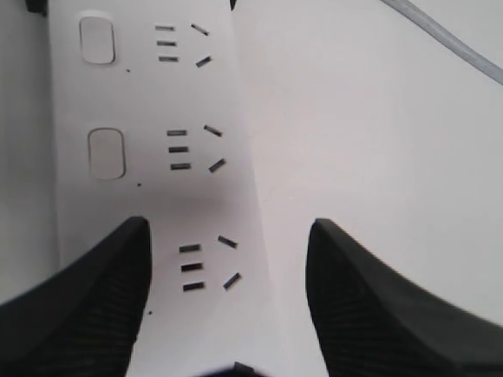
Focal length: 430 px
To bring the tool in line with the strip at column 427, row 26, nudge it right.
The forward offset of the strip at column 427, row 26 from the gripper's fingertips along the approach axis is 17 centimetres.
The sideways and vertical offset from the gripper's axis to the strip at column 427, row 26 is 12 centimetres to the right and 5 centimetres up.
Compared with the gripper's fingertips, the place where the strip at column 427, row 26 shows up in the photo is higher.
